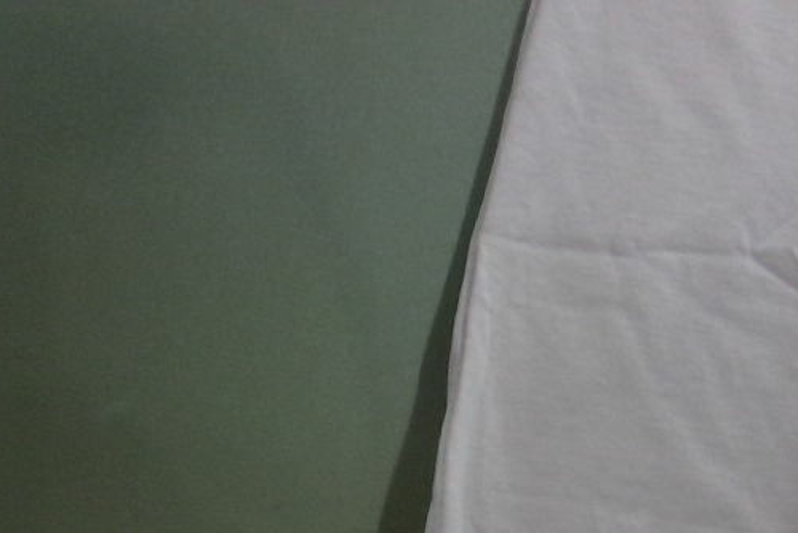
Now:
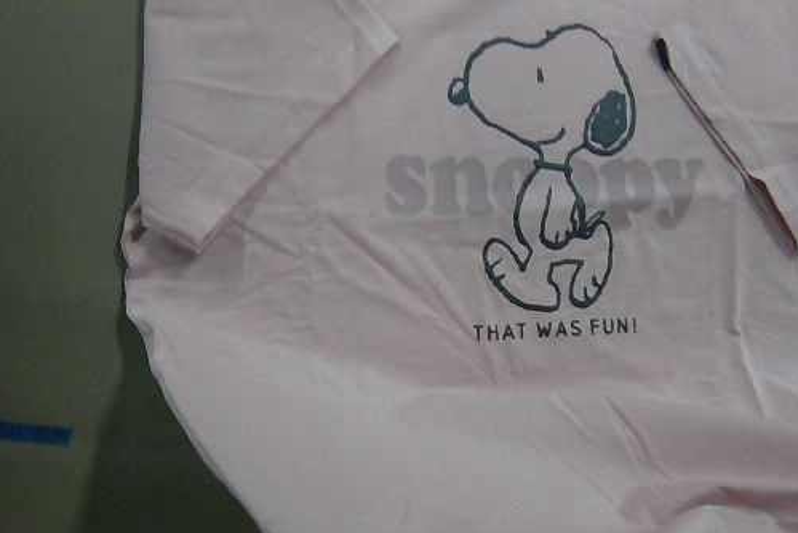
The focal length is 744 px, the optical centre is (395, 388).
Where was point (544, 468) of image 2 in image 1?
out of view
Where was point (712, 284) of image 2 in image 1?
out of view
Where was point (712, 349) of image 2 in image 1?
out of view
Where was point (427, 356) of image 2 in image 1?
out of view
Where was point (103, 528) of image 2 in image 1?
out of view
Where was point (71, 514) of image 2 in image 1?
out of view
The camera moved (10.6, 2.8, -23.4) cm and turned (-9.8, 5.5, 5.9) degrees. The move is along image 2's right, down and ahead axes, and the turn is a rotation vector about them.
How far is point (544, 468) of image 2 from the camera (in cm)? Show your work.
Same point in image 1: out of view, so can't triangulate
Depth ≈ 40.7 cm
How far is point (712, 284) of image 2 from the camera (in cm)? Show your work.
Same point in image 1: out of view, so can't triangulate
Depth ≈ 47.9 cm
